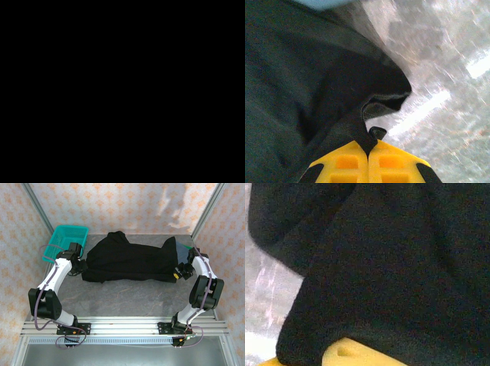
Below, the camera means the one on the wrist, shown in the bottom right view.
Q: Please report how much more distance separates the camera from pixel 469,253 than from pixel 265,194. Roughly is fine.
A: 5 cm.
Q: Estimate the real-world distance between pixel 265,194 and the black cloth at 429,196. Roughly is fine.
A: 11 cm.
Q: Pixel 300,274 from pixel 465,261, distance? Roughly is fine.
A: 12 cm.
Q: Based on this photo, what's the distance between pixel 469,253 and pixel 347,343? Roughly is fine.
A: 18 cm.
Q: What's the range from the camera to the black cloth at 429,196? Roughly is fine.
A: 23 cm.
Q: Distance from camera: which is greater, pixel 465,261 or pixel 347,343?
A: Pixel 465,261.
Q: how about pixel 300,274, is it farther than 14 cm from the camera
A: Yes.
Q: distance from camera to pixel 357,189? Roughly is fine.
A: 21 cm.
